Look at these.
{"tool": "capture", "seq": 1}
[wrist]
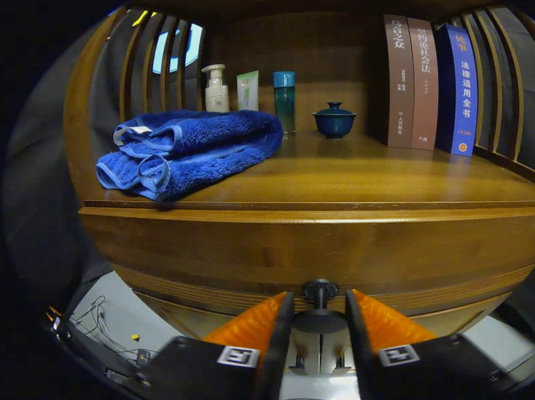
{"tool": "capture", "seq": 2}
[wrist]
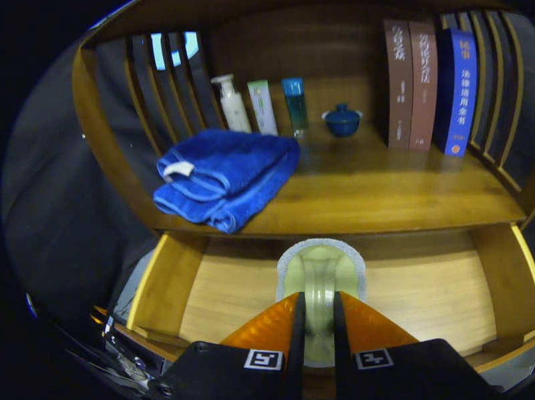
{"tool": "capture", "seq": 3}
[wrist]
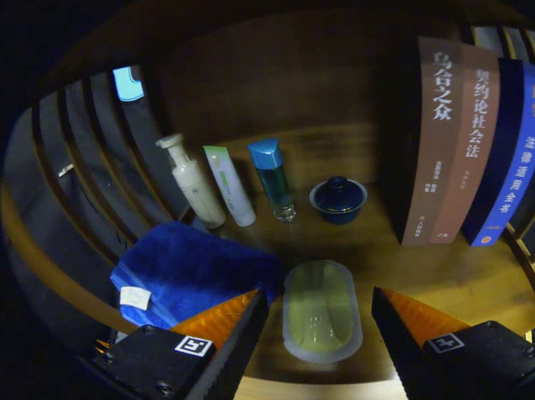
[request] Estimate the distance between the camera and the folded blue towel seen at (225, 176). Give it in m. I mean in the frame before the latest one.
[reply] 0.250 m
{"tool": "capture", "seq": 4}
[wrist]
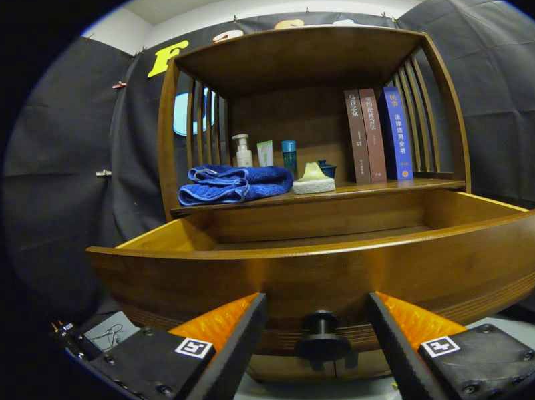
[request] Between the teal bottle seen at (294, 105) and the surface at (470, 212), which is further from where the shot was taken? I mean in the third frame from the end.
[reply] the teal bottle seen at (294, 105)
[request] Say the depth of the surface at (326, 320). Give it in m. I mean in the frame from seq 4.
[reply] 0.123 m
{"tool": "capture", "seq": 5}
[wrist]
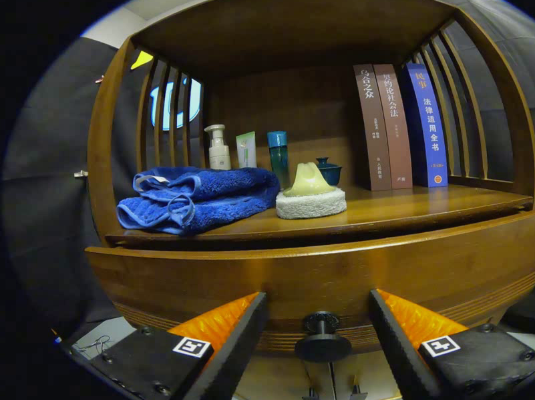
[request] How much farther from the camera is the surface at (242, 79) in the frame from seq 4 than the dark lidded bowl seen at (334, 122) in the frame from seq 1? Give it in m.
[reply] 0.220 m
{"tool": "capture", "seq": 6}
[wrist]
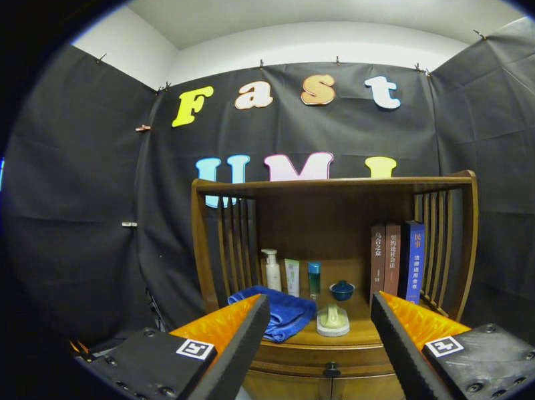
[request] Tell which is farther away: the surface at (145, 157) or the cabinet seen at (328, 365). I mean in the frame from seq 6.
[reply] the surface at (145, 157)
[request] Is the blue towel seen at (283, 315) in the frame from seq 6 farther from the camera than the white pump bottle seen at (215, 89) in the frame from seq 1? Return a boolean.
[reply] true
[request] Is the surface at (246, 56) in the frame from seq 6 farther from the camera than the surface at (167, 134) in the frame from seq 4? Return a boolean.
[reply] true
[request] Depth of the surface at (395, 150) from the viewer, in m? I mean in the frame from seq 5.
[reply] 0.300 m
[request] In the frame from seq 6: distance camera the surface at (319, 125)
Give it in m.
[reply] 1.065 m
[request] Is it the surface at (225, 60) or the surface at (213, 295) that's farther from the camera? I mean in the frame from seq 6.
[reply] the surface at (225, 60)
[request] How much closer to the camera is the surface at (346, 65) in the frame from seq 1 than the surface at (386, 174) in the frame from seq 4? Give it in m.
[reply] 0.111 m
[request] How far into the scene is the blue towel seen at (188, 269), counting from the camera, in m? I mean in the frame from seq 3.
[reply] 0.214 m
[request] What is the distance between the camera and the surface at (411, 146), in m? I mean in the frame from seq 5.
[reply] 0.313 m
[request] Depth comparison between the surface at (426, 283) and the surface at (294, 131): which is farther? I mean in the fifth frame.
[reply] the surface at (294, 131)
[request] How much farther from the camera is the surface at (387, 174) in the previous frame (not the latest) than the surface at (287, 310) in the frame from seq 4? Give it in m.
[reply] 0.178 m
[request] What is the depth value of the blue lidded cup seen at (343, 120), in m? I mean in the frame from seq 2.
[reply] 0.340 m
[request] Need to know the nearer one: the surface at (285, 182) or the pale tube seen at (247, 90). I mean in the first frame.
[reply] the surface at (285, 182)
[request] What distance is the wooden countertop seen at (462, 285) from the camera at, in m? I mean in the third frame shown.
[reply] 0.147 m
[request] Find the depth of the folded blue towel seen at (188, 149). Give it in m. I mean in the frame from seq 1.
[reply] 0.173 m
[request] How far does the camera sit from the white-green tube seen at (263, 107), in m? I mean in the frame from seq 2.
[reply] 0.393 m
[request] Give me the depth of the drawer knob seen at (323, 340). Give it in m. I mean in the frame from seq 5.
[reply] 0.094 m
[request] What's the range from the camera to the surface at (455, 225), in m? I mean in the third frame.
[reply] 0.177 m
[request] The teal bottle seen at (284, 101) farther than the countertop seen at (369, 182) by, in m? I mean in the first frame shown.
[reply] 0.194 m
